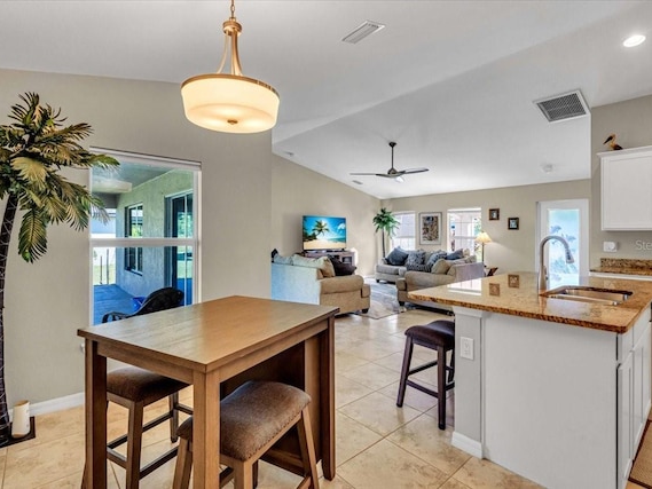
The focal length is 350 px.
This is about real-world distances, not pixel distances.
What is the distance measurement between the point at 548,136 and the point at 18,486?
695cm

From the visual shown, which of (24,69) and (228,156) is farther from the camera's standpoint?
(228,156)

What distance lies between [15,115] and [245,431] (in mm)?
2338

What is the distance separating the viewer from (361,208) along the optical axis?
1044 cm

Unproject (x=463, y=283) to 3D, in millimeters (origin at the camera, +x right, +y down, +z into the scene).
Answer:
(1051, 298, 2711)

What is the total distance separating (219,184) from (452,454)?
2.93 meters

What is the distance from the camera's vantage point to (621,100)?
13.0ft

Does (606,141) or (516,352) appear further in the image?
(606,141)

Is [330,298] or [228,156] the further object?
[330,298]

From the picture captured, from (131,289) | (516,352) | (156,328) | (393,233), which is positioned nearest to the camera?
(156,328)

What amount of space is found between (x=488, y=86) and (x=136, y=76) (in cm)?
379

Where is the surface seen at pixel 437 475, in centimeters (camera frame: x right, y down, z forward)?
(60, 124, 191)

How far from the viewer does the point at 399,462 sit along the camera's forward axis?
2028mm

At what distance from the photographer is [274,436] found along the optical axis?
1.36 meters

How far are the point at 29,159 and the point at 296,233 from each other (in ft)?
23.6

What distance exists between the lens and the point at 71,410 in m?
2.66

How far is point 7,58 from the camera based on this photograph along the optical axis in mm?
2242

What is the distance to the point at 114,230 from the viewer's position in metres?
3.01

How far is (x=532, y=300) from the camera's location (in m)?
1.99

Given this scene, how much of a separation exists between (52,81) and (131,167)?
2.54 feet

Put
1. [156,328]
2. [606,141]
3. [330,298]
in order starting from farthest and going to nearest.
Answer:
[330,298] > [606,141] > [156,328]

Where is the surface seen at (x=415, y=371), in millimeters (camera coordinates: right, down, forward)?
(680, 968, 2700)

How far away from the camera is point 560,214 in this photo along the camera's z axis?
7.61 metres
